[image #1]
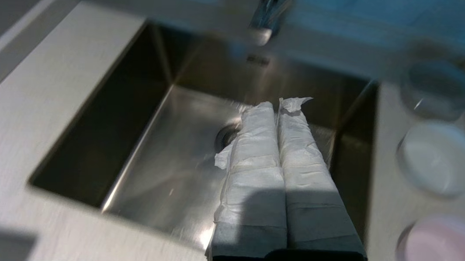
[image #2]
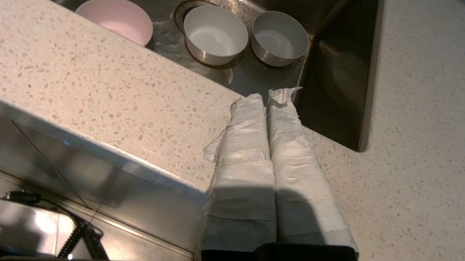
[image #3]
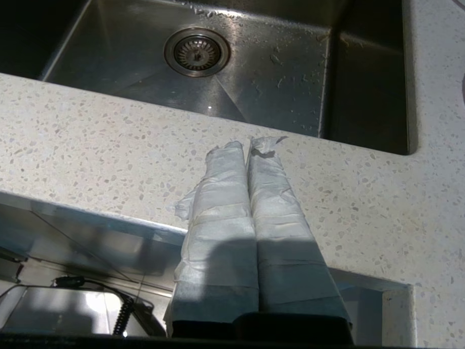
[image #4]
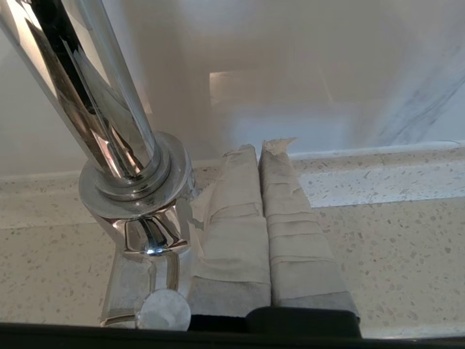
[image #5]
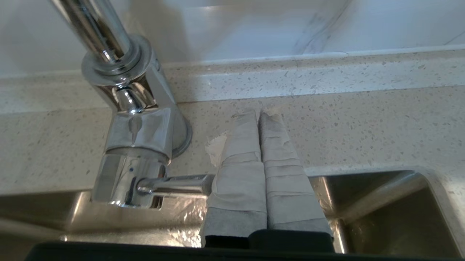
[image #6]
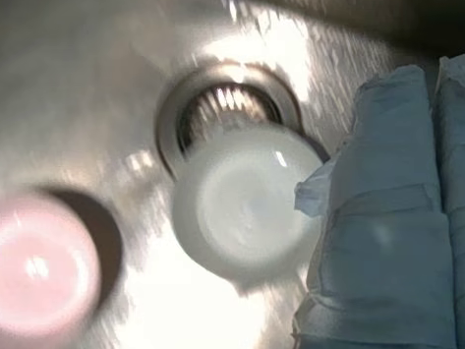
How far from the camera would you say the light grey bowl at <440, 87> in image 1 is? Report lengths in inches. Roughly 20.9 inches
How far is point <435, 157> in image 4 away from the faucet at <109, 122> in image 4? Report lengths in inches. Roughly 8.0 inches
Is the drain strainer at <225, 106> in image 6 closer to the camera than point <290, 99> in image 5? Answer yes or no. No
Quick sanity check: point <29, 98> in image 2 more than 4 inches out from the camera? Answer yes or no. Yes
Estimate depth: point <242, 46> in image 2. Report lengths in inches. Roughly 21.8 inches
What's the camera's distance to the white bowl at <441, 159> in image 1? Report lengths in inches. Roughly 17.7 inches
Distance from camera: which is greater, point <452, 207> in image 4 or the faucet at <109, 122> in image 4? Point <452, 207> in image 4
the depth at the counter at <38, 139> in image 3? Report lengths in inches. Roughly 9.0 inches
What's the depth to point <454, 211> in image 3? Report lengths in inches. Roughly 9.4 inches
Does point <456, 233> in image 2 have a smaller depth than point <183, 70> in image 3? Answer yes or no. Yes
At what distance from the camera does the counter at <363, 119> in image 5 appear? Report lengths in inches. Roughly 9.5 inches
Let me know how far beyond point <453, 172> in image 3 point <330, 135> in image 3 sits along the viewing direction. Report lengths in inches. Roughly 10.2 inches
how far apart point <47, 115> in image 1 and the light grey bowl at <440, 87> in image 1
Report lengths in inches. Roughly 28.0 inches
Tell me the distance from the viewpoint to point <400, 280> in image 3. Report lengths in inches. Roughly 8.4 inches
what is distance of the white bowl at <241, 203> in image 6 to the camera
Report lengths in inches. Roughly 20.6 inches
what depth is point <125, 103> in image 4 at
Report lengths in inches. Roughly 3.8 inches
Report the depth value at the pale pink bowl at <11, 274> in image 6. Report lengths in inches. Roughly 21.4 inches
